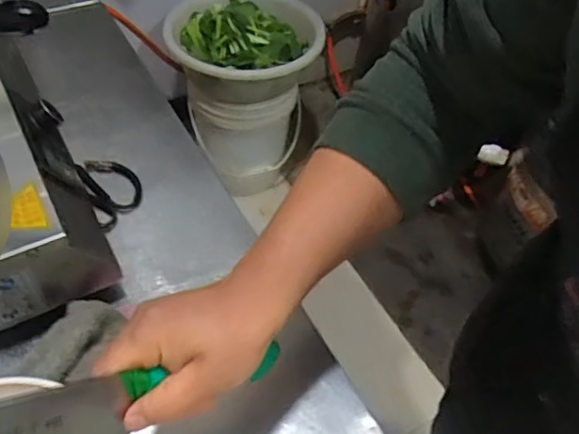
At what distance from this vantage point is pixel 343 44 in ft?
6.745

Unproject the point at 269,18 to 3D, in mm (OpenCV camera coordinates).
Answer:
(-52, -518, 1437)

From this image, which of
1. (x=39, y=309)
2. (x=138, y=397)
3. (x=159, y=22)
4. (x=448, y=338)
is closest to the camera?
(x=138, y=397)

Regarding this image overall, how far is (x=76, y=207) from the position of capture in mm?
539

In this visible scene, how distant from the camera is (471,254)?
153.9 centimetres

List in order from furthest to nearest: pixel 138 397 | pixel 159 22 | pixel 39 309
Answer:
1. pixel 159 22
2. pixel 39 309
3. pixel 138 397

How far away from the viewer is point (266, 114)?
1.425 m

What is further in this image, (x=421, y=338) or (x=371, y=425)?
(x=421, y=338)

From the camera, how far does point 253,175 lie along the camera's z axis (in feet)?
5.340

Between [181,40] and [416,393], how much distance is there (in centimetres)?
102.8

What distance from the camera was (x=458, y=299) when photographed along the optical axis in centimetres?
150.8

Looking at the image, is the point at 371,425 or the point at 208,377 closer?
the point at 208,377

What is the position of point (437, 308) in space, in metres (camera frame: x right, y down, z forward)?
(0.387, 0.239, 1.488)

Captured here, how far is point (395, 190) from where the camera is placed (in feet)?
1.372

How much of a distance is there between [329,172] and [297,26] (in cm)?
113.2

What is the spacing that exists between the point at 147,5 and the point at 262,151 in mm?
537

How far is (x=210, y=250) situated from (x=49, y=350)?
0.646 feet

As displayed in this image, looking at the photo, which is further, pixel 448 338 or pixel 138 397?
pixel 448 338

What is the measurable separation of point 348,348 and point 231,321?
976 mm

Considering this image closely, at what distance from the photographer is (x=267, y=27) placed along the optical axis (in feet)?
4.709

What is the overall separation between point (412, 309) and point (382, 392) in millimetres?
311

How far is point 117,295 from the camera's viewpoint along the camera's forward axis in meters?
0.562

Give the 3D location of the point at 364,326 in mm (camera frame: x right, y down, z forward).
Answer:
(173, 252, 1302)
